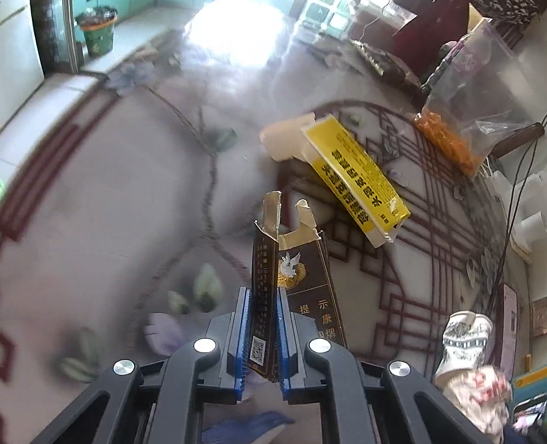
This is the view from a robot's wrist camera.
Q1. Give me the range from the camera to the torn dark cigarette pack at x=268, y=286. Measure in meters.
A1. 0.117 meters

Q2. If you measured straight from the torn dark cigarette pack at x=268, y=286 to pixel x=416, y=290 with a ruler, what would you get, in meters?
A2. 0.191 meters

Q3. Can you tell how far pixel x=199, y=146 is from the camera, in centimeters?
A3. 21.6 centimeters

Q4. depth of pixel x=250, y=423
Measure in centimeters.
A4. 13.7 centimeters

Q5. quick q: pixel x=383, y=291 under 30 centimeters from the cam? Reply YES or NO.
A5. YES

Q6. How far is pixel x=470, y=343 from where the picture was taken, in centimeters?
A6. 18.6 centimeters

